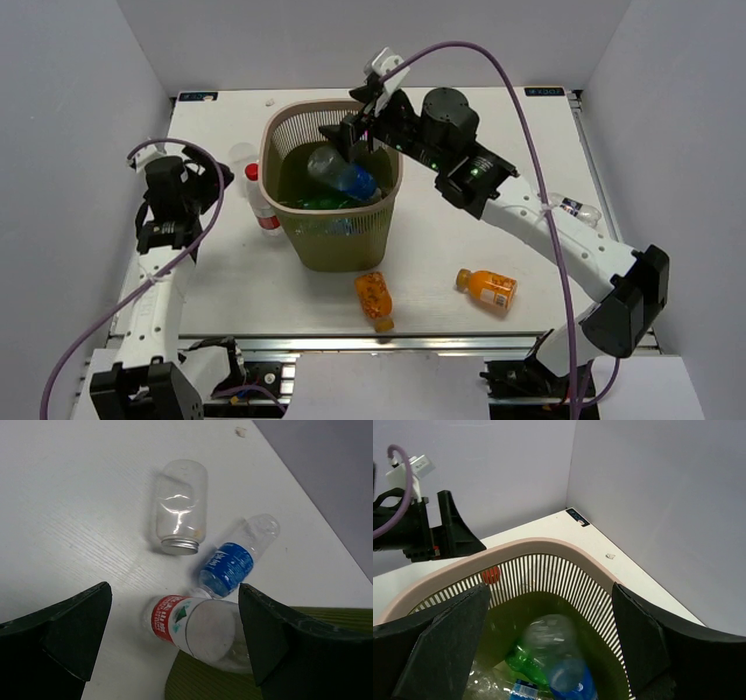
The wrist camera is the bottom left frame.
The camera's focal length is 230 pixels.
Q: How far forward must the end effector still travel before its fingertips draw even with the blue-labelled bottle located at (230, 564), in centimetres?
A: Approx. 13.4 cm
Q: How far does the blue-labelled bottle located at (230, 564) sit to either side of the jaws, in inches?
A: 3.0 in to the right
